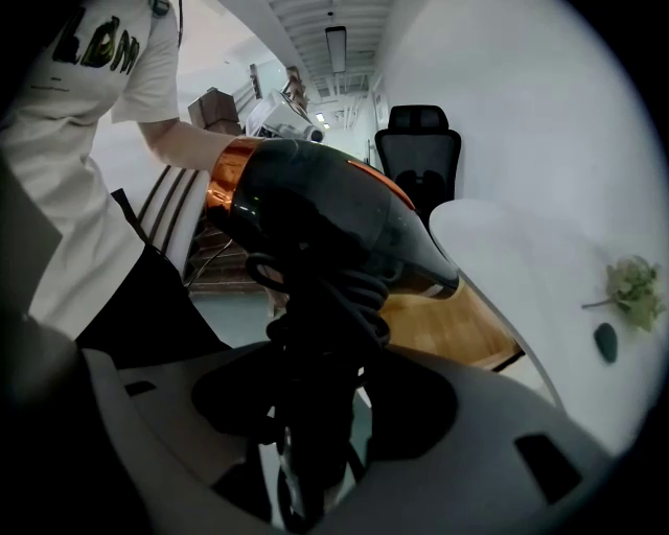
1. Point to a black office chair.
[418, 137]
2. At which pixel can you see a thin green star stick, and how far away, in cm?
no thin green star stick in this image
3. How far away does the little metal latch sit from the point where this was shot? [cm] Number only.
not in the image
